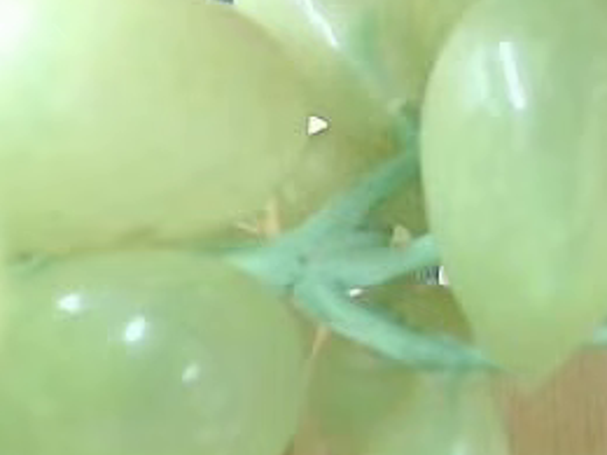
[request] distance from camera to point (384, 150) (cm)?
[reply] 8.8
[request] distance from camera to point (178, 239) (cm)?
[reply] 7.7
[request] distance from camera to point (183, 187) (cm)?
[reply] 7.3
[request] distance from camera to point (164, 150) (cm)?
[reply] 7.1
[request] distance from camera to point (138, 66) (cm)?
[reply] 6.9
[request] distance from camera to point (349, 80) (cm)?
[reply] 8.7
